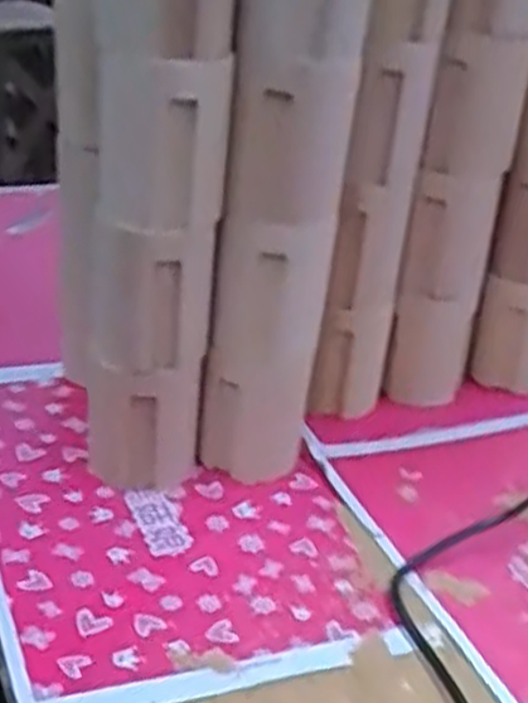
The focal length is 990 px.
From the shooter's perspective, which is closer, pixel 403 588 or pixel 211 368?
pixel 403 588

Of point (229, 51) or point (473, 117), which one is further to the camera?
point (473, 117)

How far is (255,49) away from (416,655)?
384mm

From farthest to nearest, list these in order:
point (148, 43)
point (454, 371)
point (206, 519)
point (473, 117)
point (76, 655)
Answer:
point (454, 371), point (473, 117), point (206, 519), point (148, 43), point (76, 655)

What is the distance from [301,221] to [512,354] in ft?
0.981

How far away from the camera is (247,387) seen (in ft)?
2.391

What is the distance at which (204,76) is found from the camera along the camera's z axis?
62.8cm

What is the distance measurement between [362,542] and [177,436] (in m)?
0.156

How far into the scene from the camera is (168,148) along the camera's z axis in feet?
2.079

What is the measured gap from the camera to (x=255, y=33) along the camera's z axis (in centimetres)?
63.8

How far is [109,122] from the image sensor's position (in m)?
0.684

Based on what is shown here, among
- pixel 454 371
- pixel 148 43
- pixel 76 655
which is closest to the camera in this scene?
pixel 76 655

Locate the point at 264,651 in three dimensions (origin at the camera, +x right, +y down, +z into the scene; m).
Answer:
(0.000, 0.180, 0.579)

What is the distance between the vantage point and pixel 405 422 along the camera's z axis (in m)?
0.844

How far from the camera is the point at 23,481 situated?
713 mm

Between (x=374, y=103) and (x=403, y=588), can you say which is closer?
(x=403, y=588)

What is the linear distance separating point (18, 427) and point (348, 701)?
0.366 meters

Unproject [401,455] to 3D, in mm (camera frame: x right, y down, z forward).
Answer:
(110, 84, 797)

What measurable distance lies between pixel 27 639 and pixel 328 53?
1.349 feet

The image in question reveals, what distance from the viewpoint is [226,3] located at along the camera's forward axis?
0.632 m

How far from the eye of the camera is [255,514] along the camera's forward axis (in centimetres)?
70.5

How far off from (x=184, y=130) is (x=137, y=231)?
67 millimetres

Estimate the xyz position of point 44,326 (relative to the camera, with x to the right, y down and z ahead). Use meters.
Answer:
(-0.301, -0.033, 1.358)
